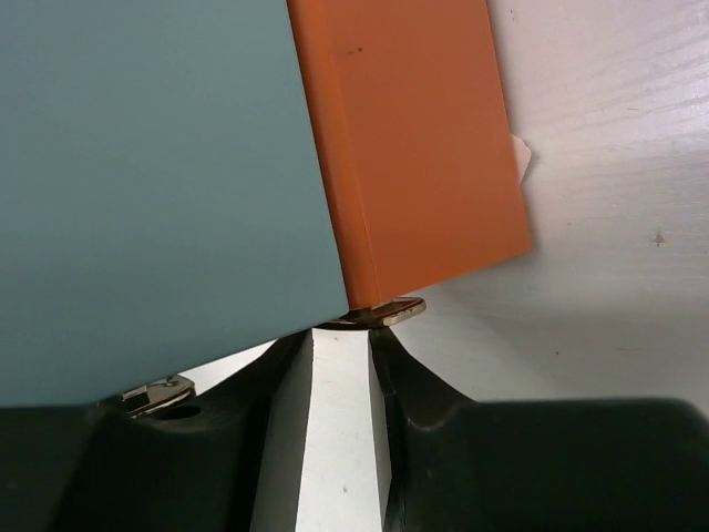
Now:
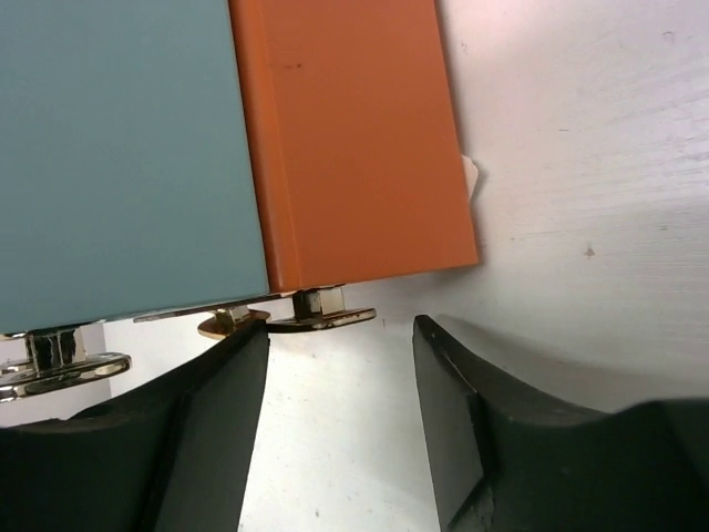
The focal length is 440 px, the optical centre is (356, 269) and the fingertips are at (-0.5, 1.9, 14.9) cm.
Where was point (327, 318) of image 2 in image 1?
[380, 316]
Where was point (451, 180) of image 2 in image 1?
[505, 164]
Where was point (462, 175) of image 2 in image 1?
[513, 158]
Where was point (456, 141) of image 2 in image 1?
[506, 121]
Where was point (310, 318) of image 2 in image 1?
[363, 316]
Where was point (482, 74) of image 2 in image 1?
[533, 45]
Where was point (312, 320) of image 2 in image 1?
[366, 319]
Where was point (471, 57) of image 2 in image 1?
[519, 25]
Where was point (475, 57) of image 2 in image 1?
[524, 25]
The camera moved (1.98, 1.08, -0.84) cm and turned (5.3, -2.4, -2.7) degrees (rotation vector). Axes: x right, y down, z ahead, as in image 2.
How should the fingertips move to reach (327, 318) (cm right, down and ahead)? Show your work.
Same point in image 1: (380, 316)
Lens distortion: small
With the camera's turn undone = (380, 316) rotated by (-5.3, 2.4, 2.7) degrees = (396, 359)
Parallax in x = 396 − 327 = 69 px
Pixels from centre = 396 − 356 = 40 px
Depth = (focal length × move right − pixels from centre × move ahead) / parallax = (440 × 1.98 − 40 × (-0.84)) / 69 = (871.2 − (-33.6)) / 69 = 904.8 / 69 = 13.1 cm
Right of the camera = (x − centre x) × depth / focal length = (327 − 356) × 13.1 / 440 = -0.9 cm
Down from the camera = (y − centre y) × depth / focal length = (318 − 269) × 13.1 / 440 = 1.5 cm
Offset = (right, down, depth) − fingertips = (-0.9, 1.5, 13.1) − (-0.5, 1.9, 14.9) = (-0.4, -0.4, -1.8) cm
Between the fingers? maybe
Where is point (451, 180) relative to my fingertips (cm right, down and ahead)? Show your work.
Same point in image 1: (505, 164)
Lens distortion: small
With the camera's turn undone = (505, 164) rotated by (-5.3, 2.4, 2.7) degrees = (527, 212)
Parallax in x = 527 − 451 = 76 px
Pixels from centre = 527 − 356 = 171 px
Depth = (focal length × move right − pixels from centre × move ahead) / parallax = (440 × 1.98 − 171 × (-0.84)) / 76 = (871.2 − (-143.64)) / 76 = 1014.84 / 76 = 13.4 cm
Right of the camera = (x − centre x) × depth / focal length = (451 − 356) × 13.4 / 440 = 2.9 cm
Down from the camera = (y − centre y) × depth / focal length = (180 − 269) × 13.4 / 440 = -2.7 cm
Offset = (right, down, depth) − fingertips = (2.9, -2.7, 13.4) − (-0.5, 1.9, 14.9) = (3.4, -4.6, -1.5) cm
Between the fingers? no
